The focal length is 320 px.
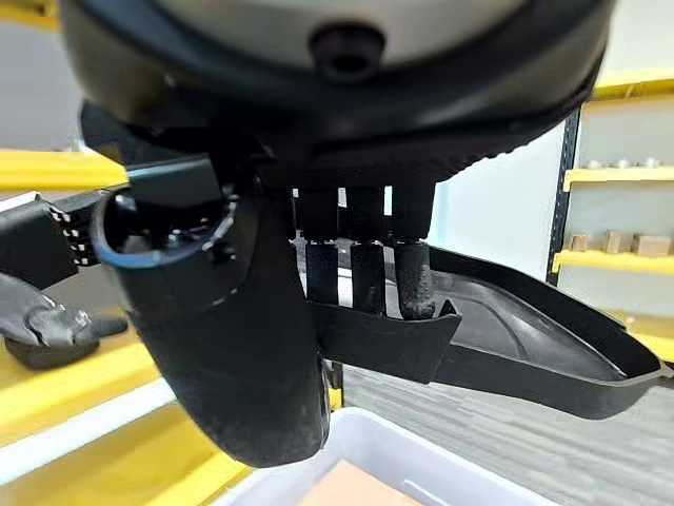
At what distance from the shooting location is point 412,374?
10.9cm

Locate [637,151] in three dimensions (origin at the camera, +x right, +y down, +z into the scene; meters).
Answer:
(1.377, -0.510, 1.424)

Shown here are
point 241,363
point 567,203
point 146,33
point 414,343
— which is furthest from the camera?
point 567,203

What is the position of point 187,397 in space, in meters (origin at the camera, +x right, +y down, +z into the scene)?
(-0.033, 0.030, 0.071)

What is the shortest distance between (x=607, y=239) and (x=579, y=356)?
1.631 metres

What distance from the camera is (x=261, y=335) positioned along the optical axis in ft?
0.225

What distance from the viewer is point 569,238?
154.9 centimetres

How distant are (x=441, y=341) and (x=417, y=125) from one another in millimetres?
71

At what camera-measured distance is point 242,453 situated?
86 millimetres

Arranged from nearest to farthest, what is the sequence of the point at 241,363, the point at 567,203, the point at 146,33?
1. the point at 146,33
2. the point at 241,363
3. the point at 567,203

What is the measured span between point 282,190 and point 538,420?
1535 millimetres

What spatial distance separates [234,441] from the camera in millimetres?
79

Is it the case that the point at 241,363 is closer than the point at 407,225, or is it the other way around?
the point at 241,363

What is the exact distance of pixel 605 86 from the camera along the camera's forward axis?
135.0 centimetres

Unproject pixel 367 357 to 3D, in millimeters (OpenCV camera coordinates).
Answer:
(11, 31, 106)

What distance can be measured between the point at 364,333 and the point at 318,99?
0.234ft

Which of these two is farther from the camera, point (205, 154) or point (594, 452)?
point (594, 452)

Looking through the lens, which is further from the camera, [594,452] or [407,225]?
[594,452]

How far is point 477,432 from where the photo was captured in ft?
3.886

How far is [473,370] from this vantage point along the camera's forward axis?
0.415 feet

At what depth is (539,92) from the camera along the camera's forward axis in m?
0.050

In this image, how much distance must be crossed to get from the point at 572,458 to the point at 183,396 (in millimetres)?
1429

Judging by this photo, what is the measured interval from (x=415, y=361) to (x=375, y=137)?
0.076m
